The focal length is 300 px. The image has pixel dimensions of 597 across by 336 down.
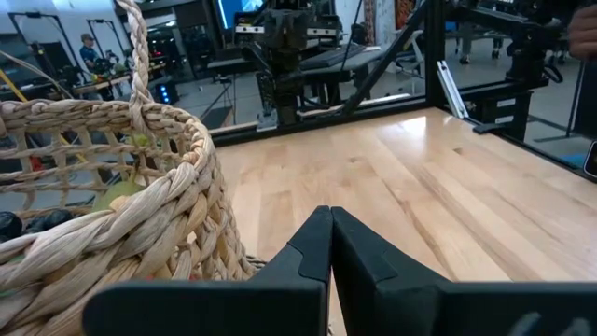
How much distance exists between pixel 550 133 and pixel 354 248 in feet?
10.527

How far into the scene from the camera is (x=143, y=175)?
0.284 m

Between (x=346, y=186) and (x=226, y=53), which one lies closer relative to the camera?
(x=346, y=186)

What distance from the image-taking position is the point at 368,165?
0.518m

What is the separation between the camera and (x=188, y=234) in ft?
0.363

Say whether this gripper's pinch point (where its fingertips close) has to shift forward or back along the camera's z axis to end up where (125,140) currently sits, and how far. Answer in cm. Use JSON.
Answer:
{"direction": "forward", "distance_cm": 16.3}

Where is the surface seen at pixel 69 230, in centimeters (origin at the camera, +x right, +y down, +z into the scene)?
(-6.1, 1.5, 7.8)

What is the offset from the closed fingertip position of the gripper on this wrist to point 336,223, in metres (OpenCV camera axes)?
(0.000, -0.003, -0.020)

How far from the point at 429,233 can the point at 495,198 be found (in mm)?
112

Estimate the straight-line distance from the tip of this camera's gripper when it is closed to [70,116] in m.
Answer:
0.244

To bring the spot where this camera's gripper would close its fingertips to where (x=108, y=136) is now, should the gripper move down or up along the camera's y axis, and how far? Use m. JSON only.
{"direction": "up", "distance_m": 0.049}

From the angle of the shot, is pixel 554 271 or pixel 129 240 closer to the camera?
pixel 129 240

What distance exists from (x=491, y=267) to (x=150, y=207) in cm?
30.5

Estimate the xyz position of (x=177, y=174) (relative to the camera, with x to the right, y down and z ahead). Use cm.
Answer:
(-4.5, 0.1, 11.0)

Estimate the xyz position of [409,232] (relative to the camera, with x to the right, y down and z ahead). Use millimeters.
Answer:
(125, 71, 346)

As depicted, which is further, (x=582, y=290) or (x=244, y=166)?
(x=244, y=166)

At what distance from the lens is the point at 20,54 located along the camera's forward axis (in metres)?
3.748

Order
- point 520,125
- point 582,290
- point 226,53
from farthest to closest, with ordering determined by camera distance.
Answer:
point 226,53, point 520,125, point 582,290

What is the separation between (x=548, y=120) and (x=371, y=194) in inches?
122.60

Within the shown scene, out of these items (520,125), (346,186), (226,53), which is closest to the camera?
(346,186)

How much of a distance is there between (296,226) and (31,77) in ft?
16.375

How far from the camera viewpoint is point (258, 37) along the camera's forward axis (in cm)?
52.8

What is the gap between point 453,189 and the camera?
408 mm

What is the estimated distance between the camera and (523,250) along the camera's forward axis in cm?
29.2

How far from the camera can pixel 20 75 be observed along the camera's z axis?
3.709 metres

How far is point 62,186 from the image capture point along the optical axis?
275mm

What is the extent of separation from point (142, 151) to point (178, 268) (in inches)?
8.17
